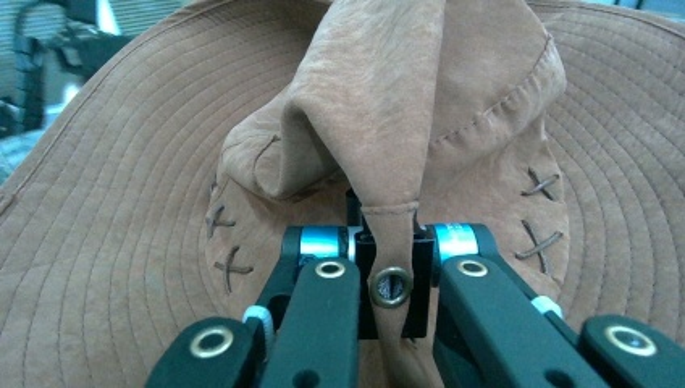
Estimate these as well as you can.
brass eyelet position in the image: [391, 286]
true distance the spot at [395, 231] to the spot at [406, 253]: 0.2 inches
camera depth of the spot at [627, 335]: 2.2 inches
